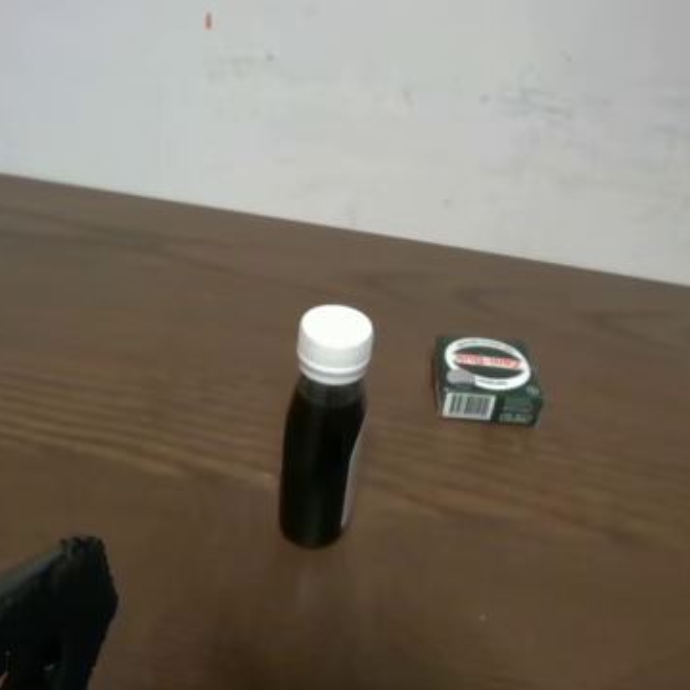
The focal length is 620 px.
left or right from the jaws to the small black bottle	Left
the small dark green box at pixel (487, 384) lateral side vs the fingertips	Right
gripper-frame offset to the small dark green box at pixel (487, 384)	Right by 0.059 m, then down by 0.116 m, then forward by 0.262 m
